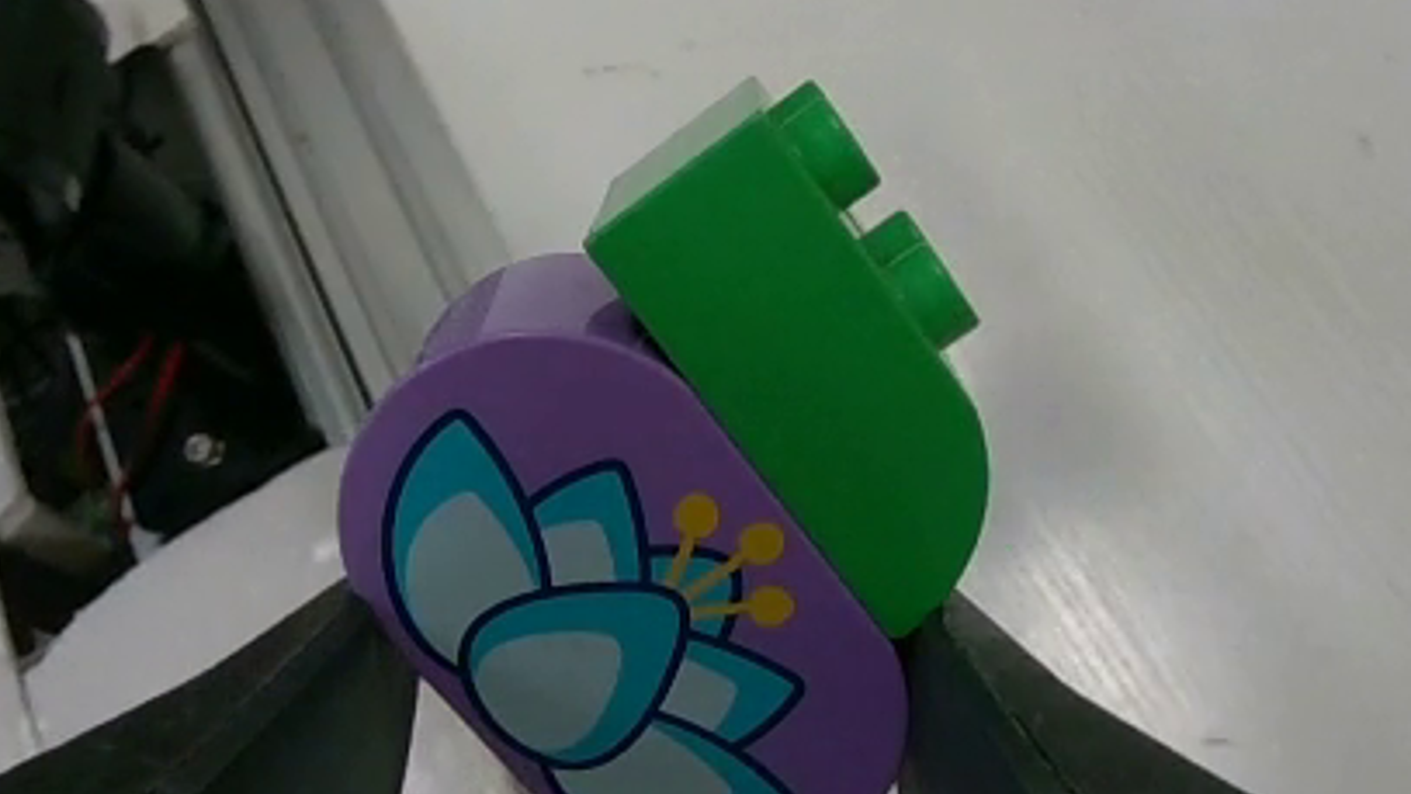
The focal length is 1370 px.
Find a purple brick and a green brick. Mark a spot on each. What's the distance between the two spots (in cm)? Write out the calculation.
Purple brick: pixel (625, 622), depth ≈ 12.6 cm
Green brick: pixel (816, 351), depth ≈ 11.9 cm
Difference across the image ≈ 3.0 cm
Depth difference = 12.6 - 11.9 = 0.7 cm
Straight-line distance = sqrt(difference across the image^2 + depth difference^2) = sqrt(3.0^2 + 0.7^2) = 3.1 cm
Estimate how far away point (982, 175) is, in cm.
42.3
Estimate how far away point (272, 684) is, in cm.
10.5
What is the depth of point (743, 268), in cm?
11.7
